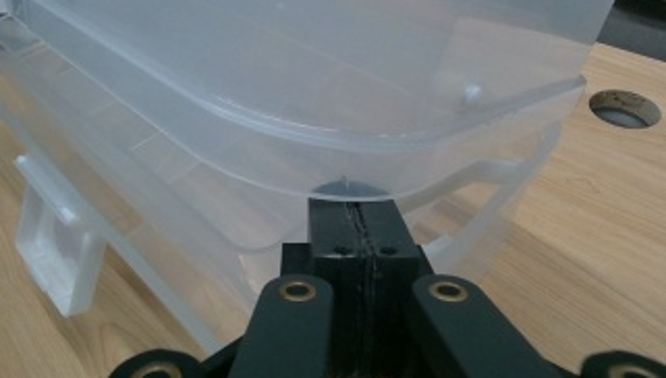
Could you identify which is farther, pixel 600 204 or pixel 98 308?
pixel 600 204

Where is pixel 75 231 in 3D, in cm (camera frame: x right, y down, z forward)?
(-12.0, 2.0, 20.3)

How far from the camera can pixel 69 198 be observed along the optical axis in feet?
0.680

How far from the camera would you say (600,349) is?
23.8 cm

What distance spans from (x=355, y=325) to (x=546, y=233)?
240mm

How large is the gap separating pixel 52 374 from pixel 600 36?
68.71 inches

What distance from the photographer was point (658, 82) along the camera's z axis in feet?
1.273

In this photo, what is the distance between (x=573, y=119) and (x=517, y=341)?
0.347 metres

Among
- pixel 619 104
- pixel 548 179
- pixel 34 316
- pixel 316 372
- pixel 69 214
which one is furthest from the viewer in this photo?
pixel 619 104

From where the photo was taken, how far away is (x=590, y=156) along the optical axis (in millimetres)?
333

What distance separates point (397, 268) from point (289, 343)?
0.029 m

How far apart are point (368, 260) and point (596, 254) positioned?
245 mm

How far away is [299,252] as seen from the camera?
0.311ft

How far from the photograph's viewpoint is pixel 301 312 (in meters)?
0.069

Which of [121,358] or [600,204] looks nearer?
[121,358]

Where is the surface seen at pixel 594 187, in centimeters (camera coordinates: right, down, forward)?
(17.6, -0.1, 31.2)

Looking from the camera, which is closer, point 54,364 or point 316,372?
point 316,372

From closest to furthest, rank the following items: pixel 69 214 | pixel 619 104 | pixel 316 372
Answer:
pixel 316 372
pixel 69 214
pixel 619 104

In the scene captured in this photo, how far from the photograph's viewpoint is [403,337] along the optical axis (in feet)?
0.276

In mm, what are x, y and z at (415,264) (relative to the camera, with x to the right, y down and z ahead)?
(15, 14, 84)

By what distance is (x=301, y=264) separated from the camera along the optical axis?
92mm

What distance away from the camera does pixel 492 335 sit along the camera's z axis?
0.064 metres

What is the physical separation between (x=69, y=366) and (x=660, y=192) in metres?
0.380
